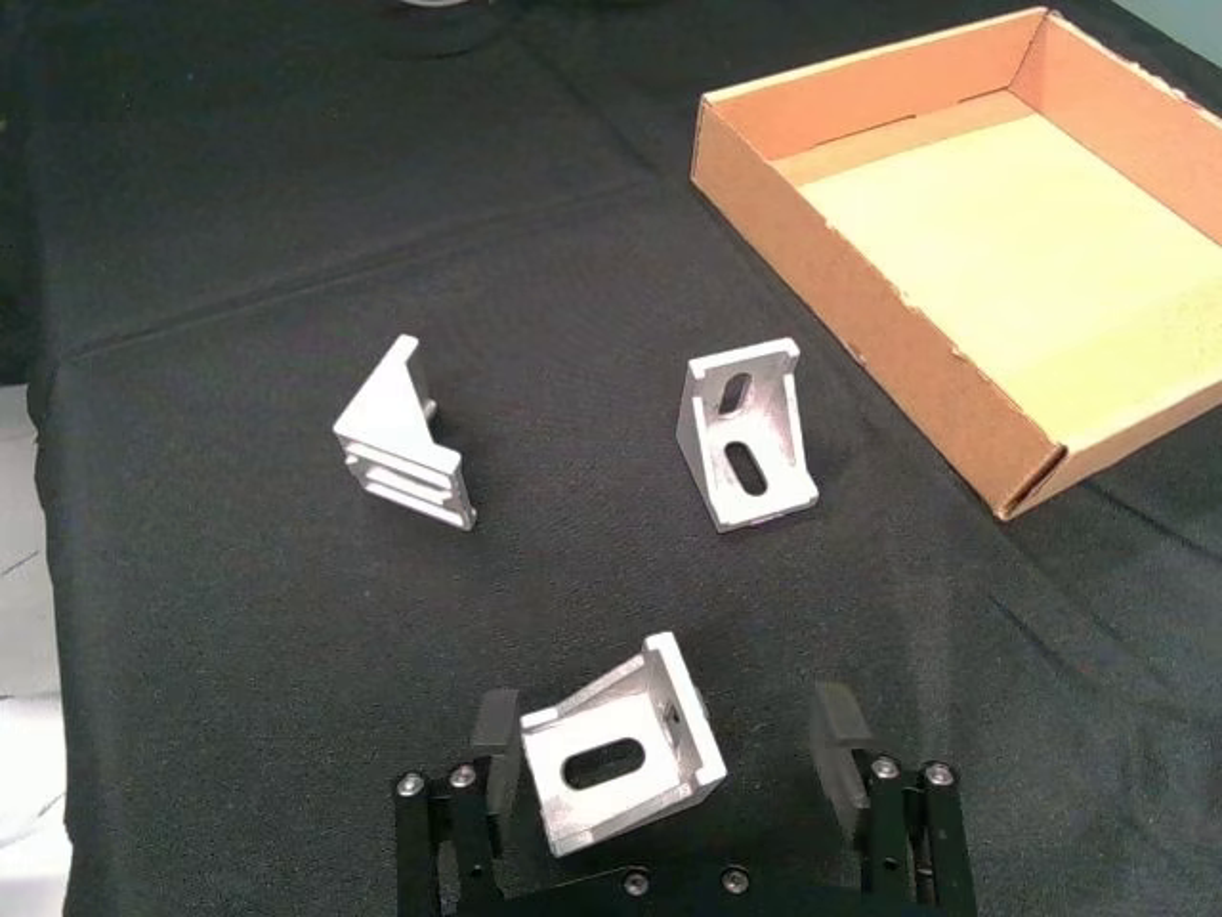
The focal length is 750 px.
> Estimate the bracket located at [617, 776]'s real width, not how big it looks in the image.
Roughly 3.6 cm.
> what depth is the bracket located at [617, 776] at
Roughly 19.8 cm.
